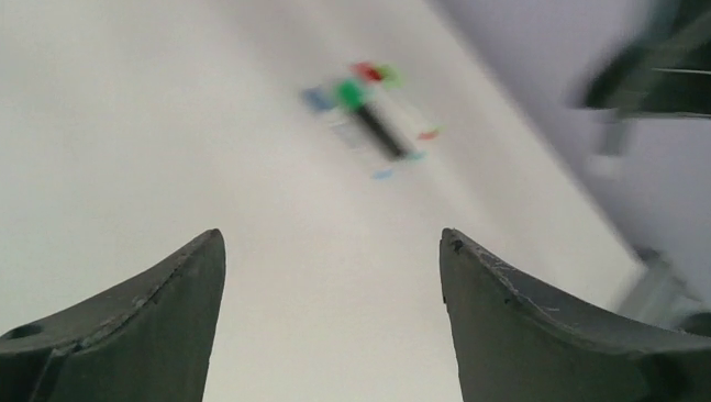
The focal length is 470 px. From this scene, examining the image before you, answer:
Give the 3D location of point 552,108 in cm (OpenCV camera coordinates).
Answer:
(30.3, -14.4, 73.4)

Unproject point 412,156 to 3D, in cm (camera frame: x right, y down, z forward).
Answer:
(6.5, -5.2, 55.0)

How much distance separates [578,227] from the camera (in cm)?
65.1

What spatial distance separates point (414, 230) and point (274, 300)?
17.9 cm

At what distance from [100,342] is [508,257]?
52.2cm

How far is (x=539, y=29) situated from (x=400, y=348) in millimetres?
542

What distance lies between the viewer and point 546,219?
2.050 feet

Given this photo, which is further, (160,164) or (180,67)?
(180,67)

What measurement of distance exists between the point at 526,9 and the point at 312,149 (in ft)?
1.472

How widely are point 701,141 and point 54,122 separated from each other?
2.427 feet

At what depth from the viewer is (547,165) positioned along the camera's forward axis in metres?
0.700

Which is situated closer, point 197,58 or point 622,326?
point 622,326

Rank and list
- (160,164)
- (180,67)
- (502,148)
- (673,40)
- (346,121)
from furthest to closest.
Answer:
(502,148) > (346,121) > (180,67) > (160,164) > (673,40)

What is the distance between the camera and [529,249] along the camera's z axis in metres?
0.572

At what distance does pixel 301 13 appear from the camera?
0.587 metres

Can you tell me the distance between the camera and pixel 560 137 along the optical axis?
0.740 metres

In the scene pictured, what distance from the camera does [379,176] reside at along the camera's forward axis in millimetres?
505

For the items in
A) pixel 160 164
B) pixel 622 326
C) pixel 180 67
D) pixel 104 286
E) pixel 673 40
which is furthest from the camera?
pixel 180 67

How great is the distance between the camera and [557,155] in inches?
29.53

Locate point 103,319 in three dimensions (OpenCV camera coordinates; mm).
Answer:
(-43, 20, 80)

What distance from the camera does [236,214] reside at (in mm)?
394

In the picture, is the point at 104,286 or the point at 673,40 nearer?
the point at 673,40

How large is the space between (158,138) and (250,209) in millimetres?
97
